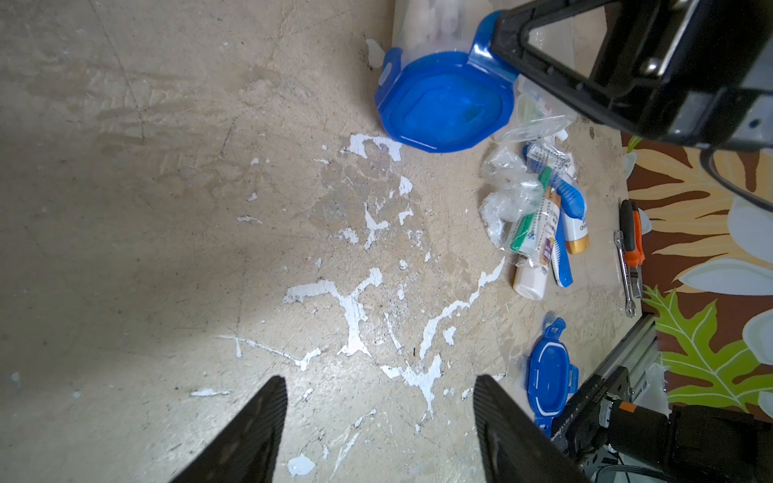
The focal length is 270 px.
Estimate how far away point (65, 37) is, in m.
0.121
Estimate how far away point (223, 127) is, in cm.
15.3
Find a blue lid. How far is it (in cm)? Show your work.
Location: (444, 101)
Edges: (436, 53), (469, 147)
Span in the image = √((469 − 436)² + (147 − 53)²) = 100 px
Actual span ≈ 6.6 cm
Distance = focal length × actual span ÷ span in the image = 270 × 6.6 ÷ 100 = 17.8 cm
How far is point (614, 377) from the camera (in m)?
0.422
